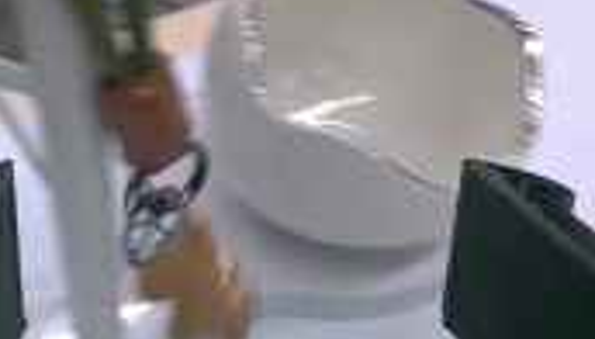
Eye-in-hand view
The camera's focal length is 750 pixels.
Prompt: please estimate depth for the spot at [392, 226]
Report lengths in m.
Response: 0.299 metres

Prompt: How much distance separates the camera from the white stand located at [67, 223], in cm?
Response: 22.4 centimetres

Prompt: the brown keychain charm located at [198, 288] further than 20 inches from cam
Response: No

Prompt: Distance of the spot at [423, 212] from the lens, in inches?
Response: 11.5 inches

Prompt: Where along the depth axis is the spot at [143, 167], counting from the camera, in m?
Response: 0.210 metres

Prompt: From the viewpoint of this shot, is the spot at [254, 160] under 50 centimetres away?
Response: Yes

